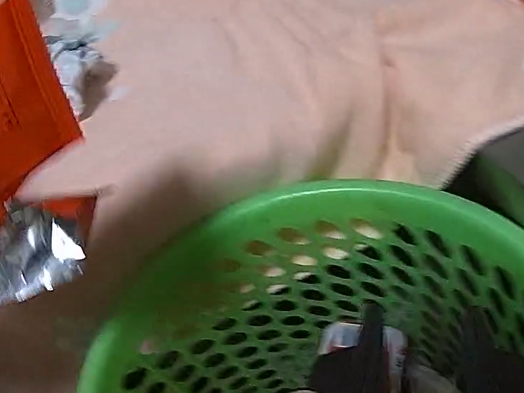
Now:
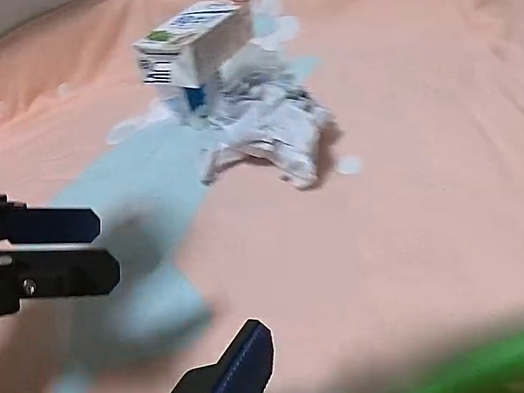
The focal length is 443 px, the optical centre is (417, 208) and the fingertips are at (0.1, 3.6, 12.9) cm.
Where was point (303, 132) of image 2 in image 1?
[73, 72]
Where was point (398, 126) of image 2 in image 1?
[163, 54]
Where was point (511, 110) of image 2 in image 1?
[263, 17]
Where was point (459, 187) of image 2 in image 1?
[195, 86]
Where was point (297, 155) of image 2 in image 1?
[68, 91]
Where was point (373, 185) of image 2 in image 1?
[131, 102]
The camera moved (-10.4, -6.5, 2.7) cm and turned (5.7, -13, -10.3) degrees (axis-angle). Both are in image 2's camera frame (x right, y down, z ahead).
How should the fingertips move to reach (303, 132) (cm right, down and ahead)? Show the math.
In image 1: (73, 72)
Lens distortion: too large to triangulate
Estimated depth ≈ 28.8 cm
Right of the camera ≈ -7.7 cm
Down from the camera ≈ -5.1 cm
From the fingertips = (right, down, depth) - fingertips = (-7.7, -5.1, 28.8) - (0.1, 3.6, 12.9) = (-7.8, -8.7, 15.9) cm
Would the fingertips close on that exact spot? no
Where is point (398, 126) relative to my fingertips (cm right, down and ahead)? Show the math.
In image 1: (163, 54)
Lens distortion: too large to triangulate
Estimated depth ≈ 35.2 cm
Right of the camera = (x - centre x) × depth / focal length = (398 - 417) × 35.2 / 443 = -1.5 cm
Down from the camera = (y - centre y) × depth / focal length = (126 - 208) × 35.2 / 443 = -6.5 cm
From the fingertips = (right, down, depth) - fingertips = (-1.5, -6.5, 35.2) - (0.1, 3.6, 12.9) = (-1.6, -10.1, 22.3) cm
Would the fingertips close on that exact spot? no
